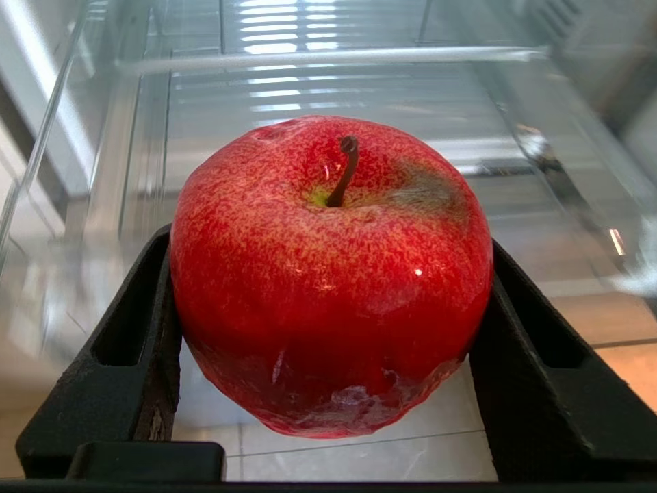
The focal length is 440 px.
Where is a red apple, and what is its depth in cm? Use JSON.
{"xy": [330, 295], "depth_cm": 7.3}
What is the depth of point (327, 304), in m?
0.073
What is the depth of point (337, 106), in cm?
46.6
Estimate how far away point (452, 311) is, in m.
0.077
